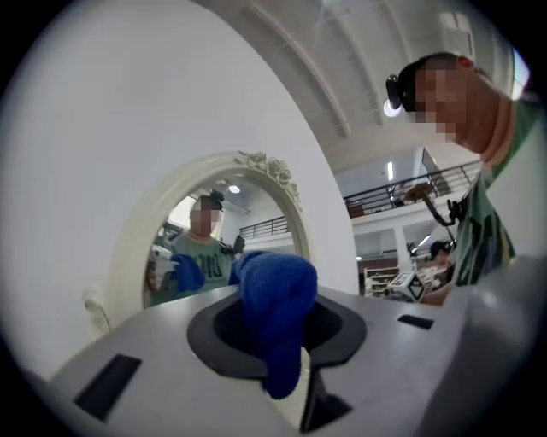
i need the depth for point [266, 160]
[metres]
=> 0.358 m
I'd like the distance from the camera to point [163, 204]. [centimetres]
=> 16.3 cm
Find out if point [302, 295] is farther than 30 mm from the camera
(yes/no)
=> Yes
